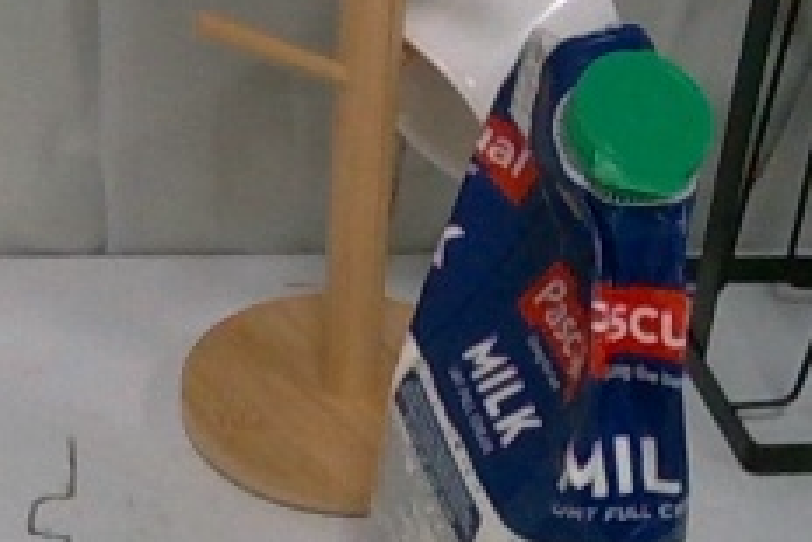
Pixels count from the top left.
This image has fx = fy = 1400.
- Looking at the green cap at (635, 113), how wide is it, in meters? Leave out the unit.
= 0.029
